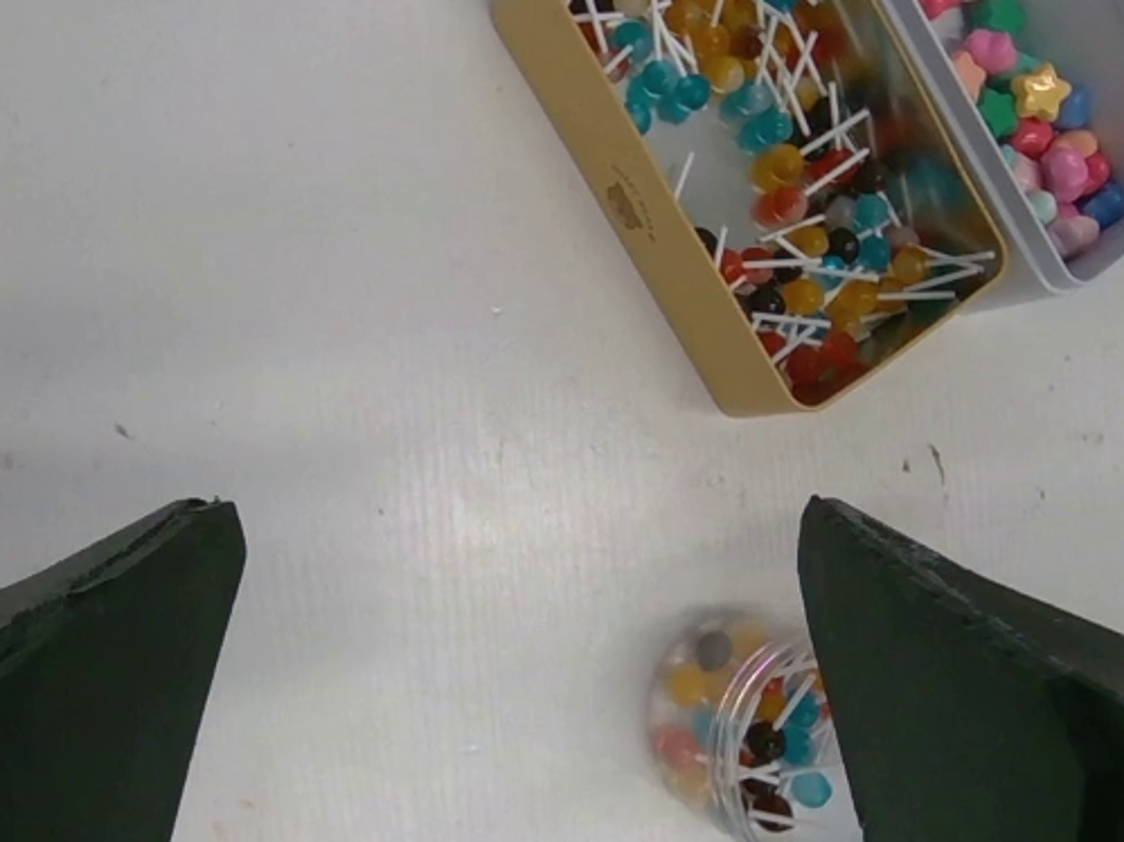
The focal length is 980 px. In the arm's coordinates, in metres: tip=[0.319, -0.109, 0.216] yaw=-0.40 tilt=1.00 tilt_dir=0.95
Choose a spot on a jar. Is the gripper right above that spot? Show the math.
Jar: pixel (724, 768)
Spot straight below the gripper: (334, 501)
Offset right in the picture ~ 0.119 m
Offset up in the picture ~ -0.086 m
Picture right, in the arm's axes = (cos(yaw), sin(yaw)) = (cos(-0.40), sin(-0.40)) = (0.921, -0.389)
Picture up, in the arm's axes = (-sin(yaw), cos(yaw)) = (0.389, 0.921)
Move = offset right * picture right + offset up * picture up = 0.119 * (0.921, -0.389) + (-0.086) * (0.389, 0.921) = (0.076, -0.125) m
New position = tip + move = (0.319, -0.109) + (0.076, -0.125) = (0.395, -0.234) m
Distance to move = sqrt(0.076**2 + (-0.125)**2) = 0.146 m
Lined up (within 0.02 m)? 0.146 >= 0.02, so no
